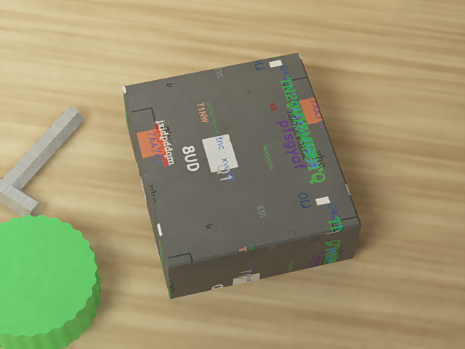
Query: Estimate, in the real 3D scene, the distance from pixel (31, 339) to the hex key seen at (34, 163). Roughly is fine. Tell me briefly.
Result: 82 millimetres or so.
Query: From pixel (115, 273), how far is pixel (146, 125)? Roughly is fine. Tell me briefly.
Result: Somewhere around 60 millimetres.
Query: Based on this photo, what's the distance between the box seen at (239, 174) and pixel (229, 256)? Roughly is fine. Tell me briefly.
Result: Looks like 34 millimetres.
